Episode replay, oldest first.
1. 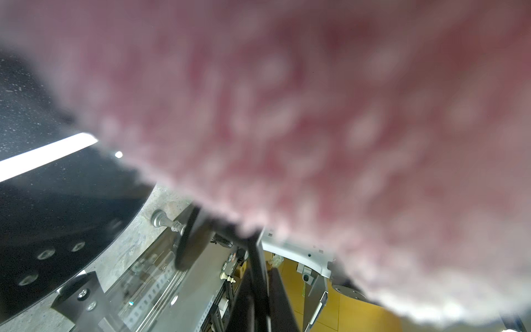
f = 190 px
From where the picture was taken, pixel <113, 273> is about 0.311 m away.
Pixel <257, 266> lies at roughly 0.085 m from the camera.
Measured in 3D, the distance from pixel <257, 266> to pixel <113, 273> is 0.356 m.
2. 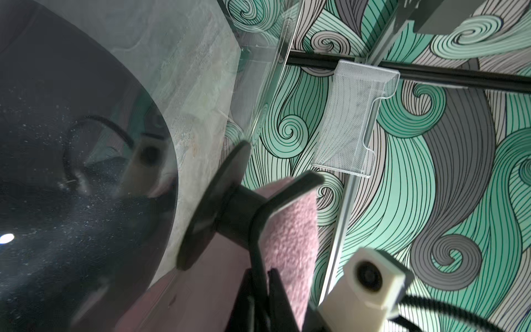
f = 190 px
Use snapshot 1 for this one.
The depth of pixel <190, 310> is 0.578 m.
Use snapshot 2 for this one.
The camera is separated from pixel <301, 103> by 0.599 m.
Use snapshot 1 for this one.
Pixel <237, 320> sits 0.063 m from the camera.
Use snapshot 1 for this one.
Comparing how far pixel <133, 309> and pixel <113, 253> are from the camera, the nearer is pixel <113, 253>.
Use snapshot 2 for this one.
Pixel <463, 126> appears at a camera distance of 0.514 m.
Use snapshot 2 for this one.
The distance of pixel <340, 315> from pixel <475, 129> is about 0.663 m.
